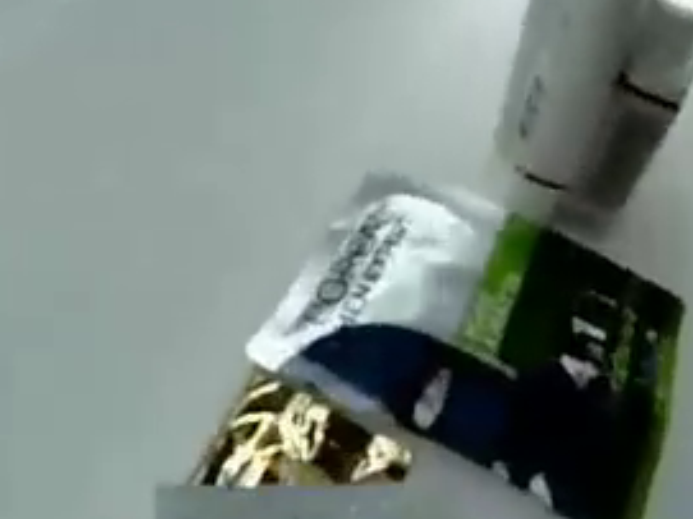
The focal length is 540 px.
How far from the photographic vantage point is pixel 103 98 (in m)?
0.29

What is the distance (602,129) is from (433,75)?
0.14 metres

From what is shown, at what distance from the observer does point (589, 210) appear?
225 mm

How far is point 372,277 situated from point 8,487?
0.519 ft

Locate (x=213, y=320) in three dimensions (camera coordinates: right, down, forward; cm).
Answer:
(-5.0, 2.3, 19.9)

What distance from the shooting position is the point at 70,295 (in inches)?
8.00

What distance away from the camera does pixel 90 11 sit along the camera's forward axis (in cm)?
37.6

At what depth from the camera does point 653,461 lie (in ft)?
0.56

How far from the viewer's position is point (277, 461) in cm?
16.6

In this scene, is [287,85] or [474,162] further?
[287,85]

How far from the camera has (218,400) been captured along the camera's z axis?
0.587 ft

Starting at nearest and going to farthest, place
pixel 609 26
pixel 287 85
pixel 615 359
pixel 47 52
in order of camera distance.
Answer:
pixel 609 26
pixel 615 359
pixel 287 85
pixel 47 52

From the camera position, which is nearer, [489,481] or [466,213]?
[489,481]

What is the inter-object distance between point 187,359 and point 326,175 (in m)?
0.11

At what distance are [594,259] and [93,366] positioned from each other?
213mm

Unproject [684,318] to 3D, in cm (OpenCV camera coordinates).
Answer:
(15.7, 1.8, 21.5)

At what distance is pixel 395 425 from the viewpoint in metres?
0.18

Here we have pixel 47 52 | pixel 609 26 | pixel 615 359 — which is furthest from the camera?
pixel 47 52

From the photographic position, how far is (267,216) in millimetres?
233

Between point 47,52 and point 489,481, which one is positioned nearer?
point 489,481

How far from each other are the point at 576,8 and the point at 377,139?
13.2 cm

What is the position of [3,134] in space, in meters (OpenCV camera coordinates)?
(-0.200, -0.086, 0.275)

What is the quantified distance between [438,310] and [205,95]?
0.590ft
